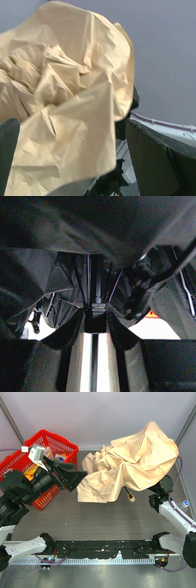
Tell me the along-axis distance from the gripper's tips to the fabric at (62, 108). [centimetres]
8.2 cm

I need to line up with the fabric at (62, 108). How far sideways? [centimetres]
left: 1.7 cm

